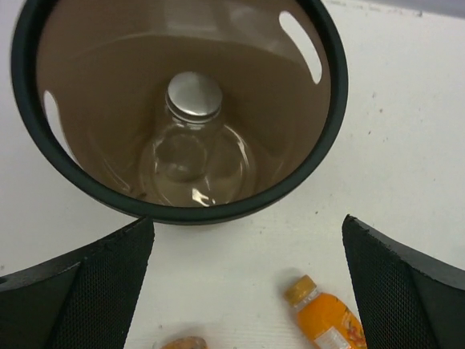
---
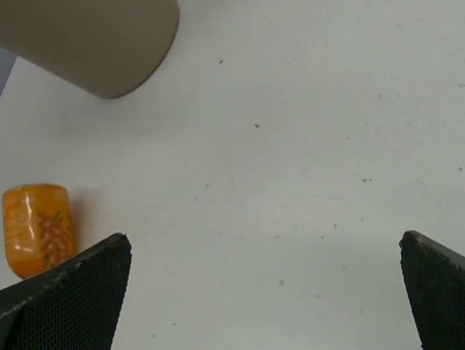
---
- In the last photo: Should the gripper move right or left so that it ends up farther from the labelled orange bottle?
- Right
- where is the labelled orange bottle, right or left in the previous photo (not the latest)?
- Right
